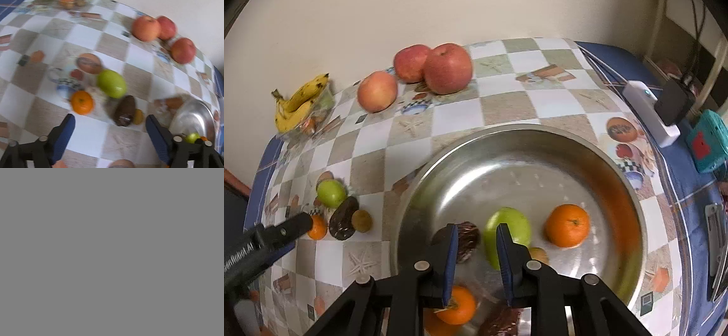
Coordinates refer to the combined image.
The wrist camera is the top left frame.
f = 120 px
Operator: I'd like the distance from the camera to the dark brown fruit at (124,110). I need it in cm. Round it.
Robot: 16
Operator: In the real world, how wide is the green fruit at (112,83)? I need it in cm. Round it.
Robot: 5
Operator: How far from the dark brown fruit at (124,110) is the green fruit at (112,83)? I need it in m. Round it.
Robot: 0.04
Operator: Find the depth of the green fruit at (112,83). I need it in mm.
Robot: 170
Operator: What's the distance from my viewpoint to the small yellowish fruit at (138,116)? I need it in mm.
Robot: 174
